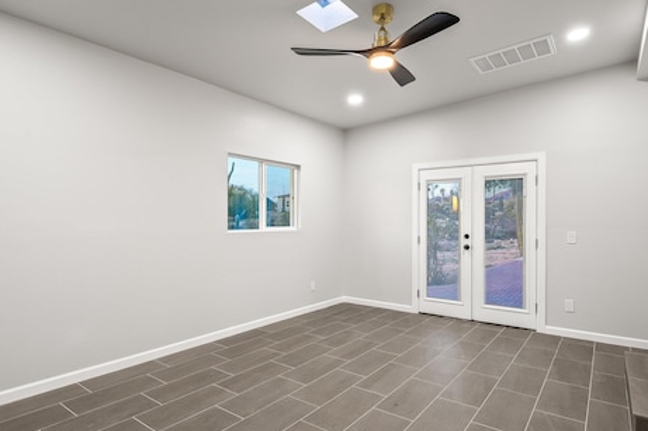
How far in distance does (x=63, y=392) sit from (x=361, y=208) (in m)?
4.08

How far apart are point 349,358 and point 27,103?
3.36m

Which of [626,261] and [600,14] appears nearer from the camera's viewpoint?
[600,14]

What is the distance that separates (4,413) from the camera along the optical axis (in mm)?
2565

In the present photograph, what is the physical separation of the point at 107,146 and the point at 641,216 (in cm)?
506

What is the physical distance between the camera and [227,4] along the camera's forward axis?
2.67 meters

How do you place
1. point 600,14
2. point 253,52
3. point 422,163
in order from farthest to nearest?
point 422,163 → point 253,52 → point 600,14

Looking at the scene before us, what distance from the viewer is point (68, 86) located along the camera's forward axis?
3.08 m

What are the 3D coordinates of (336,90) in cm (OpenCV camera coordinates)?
(17, -146, 421)

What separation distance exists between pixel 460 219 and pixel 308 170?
224cm

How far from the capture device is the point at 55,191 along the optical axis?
2985 mm

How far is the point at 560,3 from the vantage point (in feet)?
8.23

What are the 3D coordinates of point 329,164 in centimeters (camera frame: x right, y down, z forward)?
(12, -79, 563)

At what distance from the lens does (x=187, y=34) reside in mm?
3070

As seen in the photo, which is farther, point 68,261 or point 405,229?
point 405,229

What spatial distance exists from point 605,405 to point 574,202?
2.15 metres

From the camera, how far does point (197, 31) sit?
3.02 m

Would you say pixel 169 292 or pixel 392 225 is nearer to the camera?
pixel 169 292

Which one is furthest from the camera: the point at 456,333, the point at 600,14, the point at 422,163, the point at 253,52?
the point at 422,163

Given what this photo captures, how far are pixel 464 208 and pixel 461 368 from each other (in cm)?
217

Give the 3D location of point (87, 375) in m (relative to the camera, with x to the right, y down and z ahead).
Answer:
(-1.95, 1.34, 3.09)

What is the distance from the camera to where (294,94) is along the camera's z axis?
4385 millimetres

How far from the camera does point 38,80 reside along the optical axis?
2940mm
